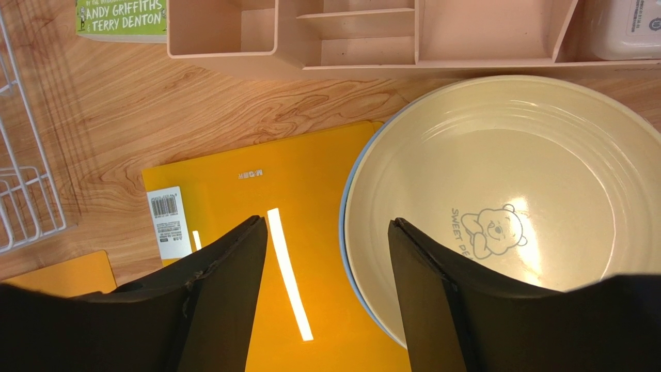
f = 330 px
Q1. How far are the gripper fingertips from the cream plate at pixel (504, 194)? In m, please. Answer in JSON.
A1. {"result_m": 0.146}

Q2. How much space is there between your fingertips and the orange folder at pixel (233, 194)? In m, please. Answer in JSON.
A2. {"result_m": 0.185}

Q3. Give me the fingertip distance to the blue plate at pixel (342, 234). In m, please. Answer in JSON.
A3. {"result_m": 0.097}

Q4. how far r the fingers from the peach organizer at pixel (373, 39)
In m, please. Answer in JSON.
A4. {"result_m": 0.171}

